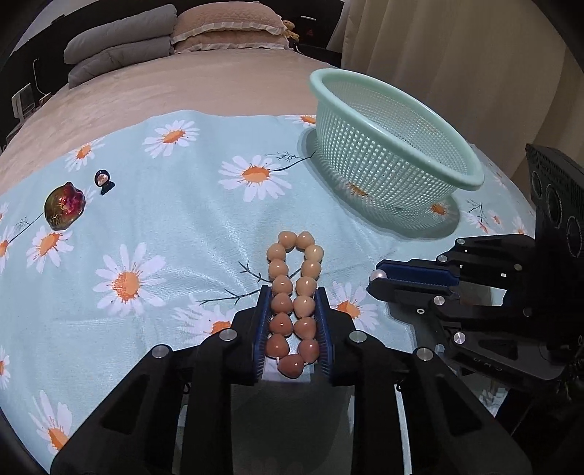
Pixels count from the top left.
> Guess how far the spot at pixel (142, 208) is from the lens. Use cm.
Around 13.8 centimeters.
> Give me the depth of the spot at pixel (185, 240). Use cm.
I'd say 12.9 centimeters.
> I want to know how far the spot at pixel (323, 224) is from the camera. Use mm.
165 millimeters.
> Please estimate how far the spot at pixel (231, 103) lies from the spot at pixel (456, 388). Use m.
0.362 meters
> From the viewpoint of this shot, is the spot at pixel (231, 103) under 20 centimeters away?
no
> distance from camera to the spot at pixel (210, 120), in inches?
Around 8.9 inches.
